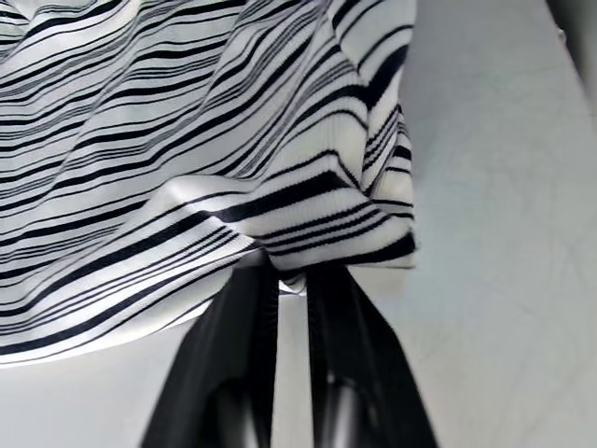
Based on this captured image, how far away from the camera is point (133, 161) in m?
0.14

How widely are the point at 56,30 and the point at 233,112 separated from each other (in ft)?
0.58

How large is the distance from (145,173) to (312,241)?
0.10m

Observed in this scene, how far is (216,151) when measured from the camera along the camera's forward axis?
0.12 metres

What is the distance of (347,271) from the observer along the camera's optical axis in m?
0.07

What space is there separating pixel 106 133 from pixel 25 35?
0.475 ft

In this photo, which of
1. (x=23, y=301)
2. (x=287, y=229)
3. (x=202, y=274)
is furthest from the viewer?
(x=23, y=301)

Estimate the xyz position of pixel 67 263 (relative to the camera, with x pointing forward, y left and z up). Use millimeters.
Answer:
(122, 101, -10)

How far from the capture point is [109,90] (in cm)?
15.8

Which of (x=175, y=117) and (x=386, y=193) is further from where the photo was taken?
(x=175, y=117)

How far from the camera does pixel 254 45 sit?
126 mm

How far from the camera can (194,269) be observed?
0.332 feet

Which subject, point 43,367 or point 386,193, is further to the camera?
point 43,367

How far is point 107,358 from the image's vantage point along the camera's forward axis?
0.373 feet

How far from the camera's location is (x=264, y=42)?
12.2 cm

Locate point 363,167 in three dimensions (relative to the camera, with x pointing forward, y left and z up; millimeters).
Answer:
(80, -17, 20)

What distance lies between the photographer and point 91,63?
17.0 cm

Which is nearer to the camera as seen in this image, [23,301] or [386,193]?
[386,193]

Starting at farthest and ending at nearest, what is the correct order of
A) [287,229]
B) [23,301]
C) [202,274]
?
[23,301] → [202,274] → [287,229]

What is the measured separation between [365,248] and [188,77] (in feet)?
0.42

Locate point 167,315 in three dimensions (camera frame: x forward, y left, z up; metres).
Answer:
(0.105, 0.050, -0.028)

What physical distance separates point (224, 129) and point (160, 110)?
0.05 m
